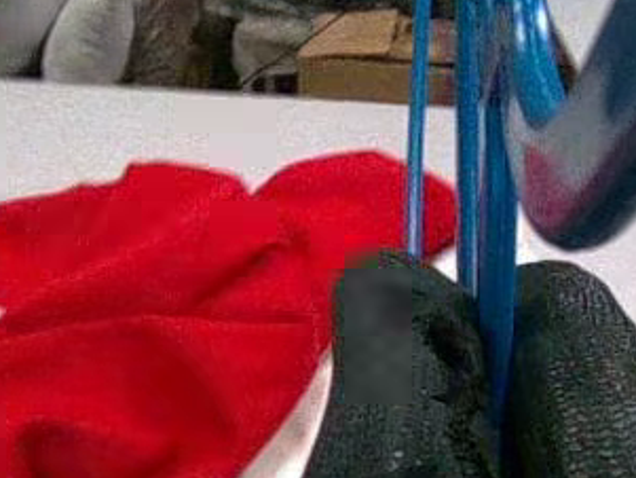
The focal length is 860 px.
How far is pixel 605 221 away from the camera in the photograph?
59 mm

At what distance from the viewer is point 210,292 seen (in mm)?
317

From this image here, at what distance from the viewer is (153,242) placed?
0.332 m

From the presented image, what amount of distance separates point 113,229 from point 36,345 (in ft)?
0.261

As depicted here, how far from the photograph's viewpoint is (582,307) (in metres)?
0.078

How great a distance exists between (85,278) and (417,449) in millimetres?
274

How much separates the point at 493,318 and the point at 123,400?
0.714ft

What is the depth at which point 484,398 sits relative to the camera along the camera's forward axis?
0.236ft

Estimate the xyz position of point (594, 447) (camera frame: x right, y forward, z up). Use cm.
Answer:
(2.1, 6.2, -1.6)

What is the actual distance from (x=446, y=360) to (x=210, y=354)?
0.697 feet

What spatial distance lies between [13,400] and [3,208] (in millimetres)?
174

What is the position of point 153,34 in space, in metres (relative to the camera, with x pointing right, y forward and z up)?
(-0.254, 1.362, 0.319)

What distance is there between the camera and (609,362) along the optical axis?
0.232 ft

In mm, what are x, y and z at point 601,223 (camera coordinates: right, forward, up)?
(20, 59, 1)

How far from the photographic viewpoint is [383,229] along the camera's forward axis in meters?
0.384

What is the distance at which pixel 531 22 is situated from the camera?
0.230 ft

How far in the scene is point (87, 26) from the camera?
1338 mm
